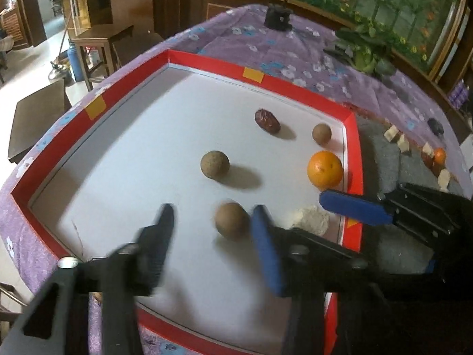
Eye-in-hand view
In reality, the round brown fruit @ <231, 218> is 0.9in wide.
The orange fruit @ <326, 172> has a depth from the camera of 6.0in.
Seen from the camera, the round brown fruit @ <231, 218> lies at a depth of 5.0in.
